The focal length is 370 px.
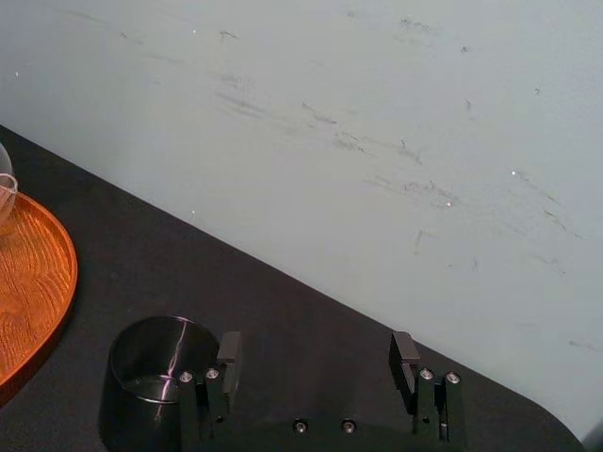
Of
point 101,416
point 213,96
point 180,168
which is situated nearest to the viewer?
point 101,416

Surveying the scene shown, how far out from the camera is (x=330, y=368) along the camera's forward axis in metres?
0.330

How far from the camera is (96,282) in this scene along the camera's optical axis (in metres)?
0.321

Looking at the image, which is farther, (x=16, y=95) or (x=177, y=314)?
(x=16, y=95)

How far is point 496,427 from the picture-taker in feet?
1.114

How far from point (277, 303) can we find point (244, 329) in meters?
0.056

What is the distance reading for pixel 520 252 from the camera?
0.359 m

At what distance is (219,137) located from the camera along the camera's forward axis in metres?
0.412

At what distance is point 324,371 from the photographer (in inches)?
12.84

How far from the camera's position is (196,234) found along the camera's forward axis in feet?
1.446

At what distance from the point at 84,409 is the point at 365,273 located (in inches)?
11.13

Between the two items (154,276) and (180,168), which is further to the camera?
(180,168)

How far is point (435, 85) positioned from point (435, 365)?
278mm

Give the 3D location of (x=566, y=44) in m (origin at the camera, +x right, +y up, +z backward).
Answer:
(0.213, 0.152, -0.298)

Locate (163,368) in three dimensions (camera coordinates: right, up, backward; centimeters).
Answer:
(-9.9, -9.7, -26.0)

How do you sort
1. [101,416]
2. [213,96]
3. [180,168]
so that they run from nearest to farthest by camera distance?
[101,416] → [213,96] → [180,168]

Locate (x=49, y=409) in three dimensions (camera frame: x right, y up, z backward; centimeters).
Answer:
(-15.4, -10.7, -22.2)

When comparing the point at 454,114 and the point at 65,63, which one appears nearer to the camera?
the point at 454,114

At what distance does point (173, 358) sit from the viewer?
25.7cm

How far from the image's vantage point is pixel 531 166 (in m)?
0.333

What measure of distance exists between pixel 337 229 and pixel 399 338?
241 mm

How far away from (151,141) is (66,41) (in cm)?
15.2

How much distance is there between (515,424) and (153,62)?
528 millimetres
